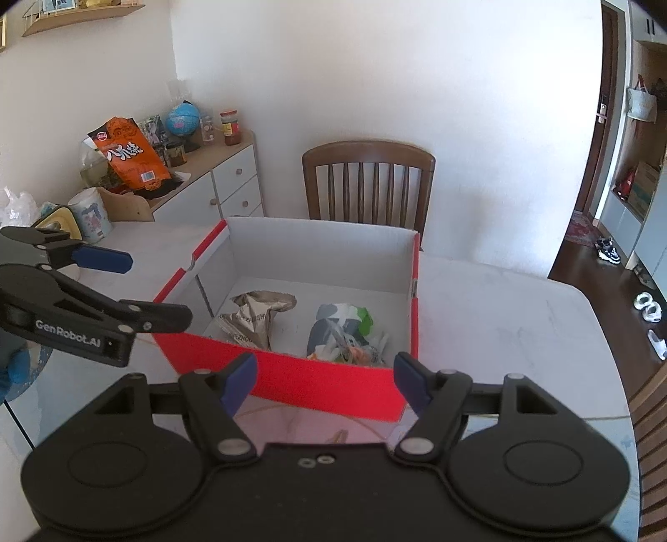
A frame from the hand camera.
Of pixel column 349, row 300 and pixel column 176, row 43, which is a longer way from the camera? pixel column 176, row 43
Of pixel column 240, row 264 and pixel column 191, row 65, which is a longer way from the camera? pixel column 191, row 65
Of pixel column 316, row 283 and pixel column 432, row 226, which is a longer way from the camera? pixel column 432, row 226
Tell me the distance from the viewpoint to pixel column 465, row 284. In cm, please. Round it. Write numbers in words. forty-six centimetres
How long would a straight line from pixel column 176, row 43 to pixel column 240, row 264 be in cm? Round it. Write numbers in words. one hundred fourteen centimetres
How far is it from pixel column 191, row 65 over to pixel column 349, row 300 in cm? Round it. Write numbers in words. one hundred eighteen centimetres
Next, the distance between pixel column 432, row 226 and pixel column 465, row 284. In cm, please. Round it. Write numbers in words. seventy-five centimetres
